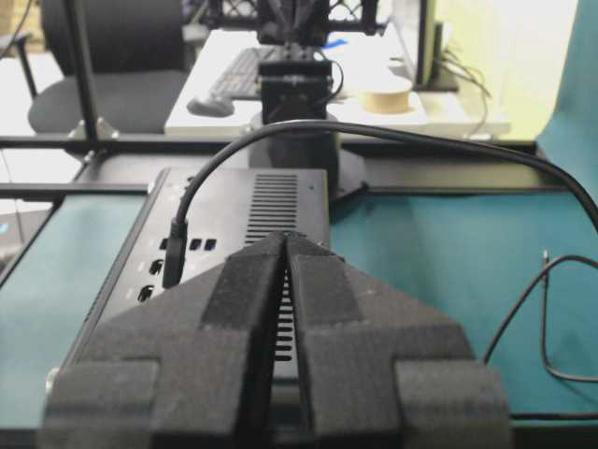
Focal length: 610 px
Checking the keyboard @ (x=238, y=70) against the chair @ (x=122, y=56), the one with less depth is the keyboard.
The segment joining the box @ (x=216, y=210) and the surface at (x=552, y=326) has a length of 14.1 in.
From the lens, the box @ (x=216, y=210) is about 14.5 in away.
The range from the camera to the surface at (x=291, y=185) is 15.8 in.
